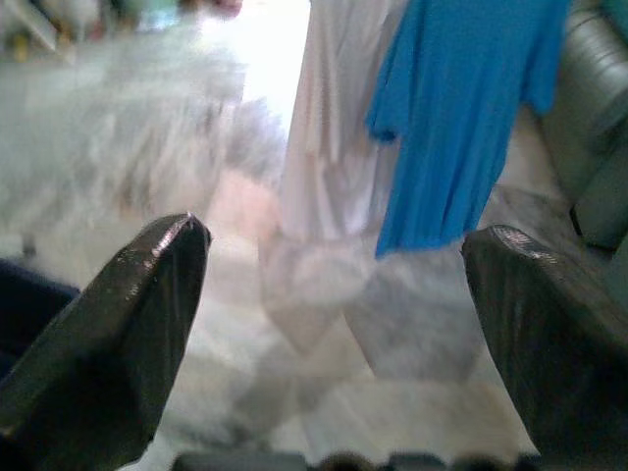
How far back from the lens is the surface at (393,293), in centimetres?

Estimated at 99.1 centimetres.

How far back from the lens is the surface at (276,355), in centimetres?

Estimated at 86.9 centimetres.

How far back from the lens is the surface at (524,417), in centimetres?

Estimated at 8.1 centimetres.

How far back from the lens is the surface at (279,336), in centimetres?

Estimated at 89.8 centimetres.

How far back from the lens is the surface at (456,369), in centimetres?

Estimated at 87.0 centimetres.

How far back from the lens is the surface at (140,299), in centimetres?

Estimated at 6.3 centimetres.

